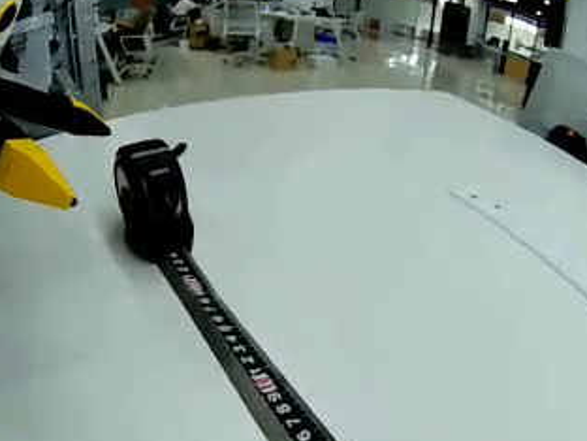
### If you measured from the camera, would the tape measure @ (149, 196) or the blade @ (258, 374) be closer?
Pretty sure it's the blade.

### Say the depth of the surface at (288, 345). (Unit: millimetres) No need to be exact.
249 millimetres from the camera.

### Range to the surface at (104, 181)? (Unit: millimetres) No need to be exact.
It's roughly 426 millimetres from the lens.

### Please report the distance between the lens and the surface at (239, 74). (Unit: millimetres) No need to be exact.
The depth is 4015 millimetres.

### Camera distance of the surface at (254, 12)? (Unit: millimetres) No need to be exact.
The camera is 4633 millimetres from the surface at (254, 12).

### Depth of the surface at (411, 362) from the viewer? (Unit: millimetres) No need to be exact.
Depth: 246 millimetres.

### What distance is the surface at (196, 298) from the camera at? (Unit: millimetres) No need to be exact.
About 267 millimetres from the camera.

